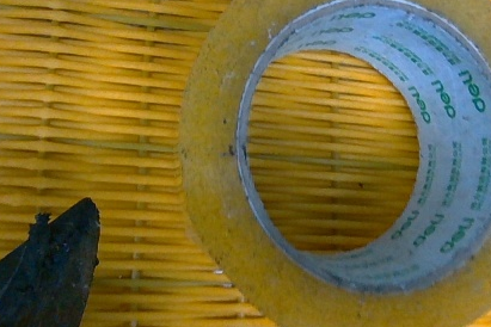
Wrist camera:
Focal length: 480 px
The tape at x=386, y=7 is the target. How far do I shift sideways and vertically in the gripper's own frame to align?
Right 28 mm / up 30 mm.
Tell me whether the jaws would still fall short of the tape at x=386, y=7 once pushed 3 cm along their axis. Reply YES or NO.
YES.
